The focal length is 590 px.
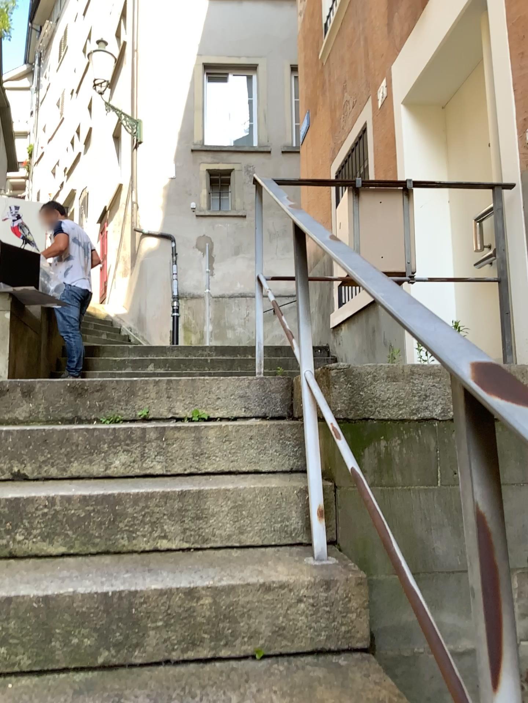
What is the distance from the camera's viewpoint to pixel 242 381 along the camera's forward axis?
2.40 metres

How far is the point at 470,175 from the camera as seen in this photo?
3.70 meters

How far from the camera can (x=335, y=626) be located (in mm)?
1344

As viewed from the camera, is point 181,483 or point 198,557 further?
point 181,483

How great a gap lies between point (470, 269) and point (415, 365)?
215 cm

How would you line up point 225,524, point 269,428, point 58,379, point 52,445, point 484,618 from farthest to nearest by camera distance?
point 58,379
point 269,428
point 52,445
point 225,524
point 484,618

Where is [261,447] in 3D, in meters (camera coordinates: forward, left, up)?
(1.98, 0.01, -0.33)

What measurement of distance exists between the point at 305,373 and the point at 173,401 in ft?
2.92

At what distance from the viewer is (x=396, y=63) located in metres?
4.12

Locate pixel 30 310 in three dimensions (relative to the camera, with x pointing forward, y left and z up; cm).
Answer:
(412, 165, 28)

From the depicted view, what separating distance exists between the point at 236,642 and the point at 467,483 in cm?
90

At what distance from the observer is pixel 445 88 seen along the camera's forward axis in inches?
159

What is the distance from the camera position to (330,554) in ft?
5.04

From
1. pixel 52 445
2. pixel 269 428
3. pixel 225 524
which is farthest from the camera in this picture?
pixel 269 428

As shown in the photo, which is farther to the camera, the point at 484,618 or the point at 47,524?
the point at 47,524

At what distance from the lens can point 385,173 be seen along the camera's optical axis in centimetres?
428

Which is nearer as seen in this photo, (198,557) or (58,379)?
(198,557)

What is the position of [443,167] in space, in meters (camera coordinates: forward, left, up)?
(4.12, -1.25, 1.28)

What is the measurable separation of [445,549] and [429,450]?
0.28 metres

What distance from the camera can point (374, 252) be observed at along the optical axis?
263 cm

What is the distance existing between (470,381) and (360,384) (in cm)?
114

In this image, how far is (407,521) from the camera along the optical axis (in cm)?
169

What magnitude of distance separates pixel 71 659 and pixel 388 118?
4.00 metres
